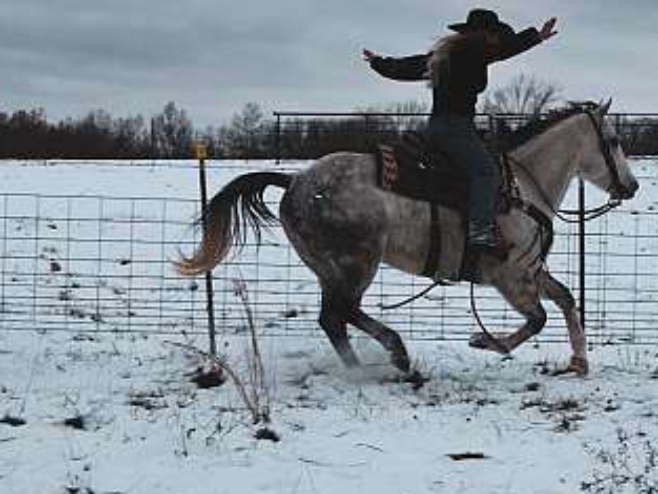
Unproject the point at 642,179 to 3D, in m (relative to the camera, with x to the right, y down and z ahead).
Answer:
(7.28, -1.57, 24.39)

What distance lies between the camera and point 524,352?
9.60 meters

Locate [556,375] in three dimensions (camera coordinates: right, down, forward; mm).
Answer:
(1800, 1020, 8393)

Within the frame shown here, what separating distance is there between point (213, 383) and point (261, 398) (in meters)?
0.52

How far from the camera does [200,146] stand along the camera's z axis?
945cm

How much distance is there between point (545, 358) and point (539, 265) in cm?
95

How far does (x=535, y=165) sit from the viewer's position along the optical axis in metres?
9.00

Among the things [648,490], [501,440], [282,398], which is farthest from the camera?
[282,398]

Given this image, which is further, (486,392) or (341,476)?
(486,392)

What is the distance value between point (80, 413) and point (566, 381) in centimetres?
356

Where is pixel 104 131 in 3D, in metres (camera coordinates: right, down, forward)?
(-12.69, -6.58, 62.54)

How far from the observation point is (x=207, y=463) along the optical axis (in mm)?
5895

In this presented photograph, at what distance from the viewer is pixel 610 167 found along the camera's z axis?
9192 mm

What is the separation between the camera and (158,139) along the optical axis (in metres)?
61.1

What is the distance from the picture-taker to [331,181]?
8179 millimetres

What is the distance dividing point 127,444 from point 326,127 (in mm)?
23905

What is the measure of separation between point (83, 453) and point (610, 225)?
14.0m

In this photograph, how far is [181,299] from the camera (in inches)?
488

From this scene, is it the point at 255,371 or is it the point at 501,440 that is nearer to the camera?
the point at 501,440

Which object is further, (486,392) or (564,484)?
(486,392)

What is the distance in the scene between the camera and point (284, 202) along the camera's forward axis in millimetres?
8367

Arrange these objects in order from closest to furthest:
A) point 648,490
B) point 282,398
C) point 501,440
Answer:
point 648,490
point 501,440
point 282,398

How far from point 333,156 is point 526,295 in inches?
77.9
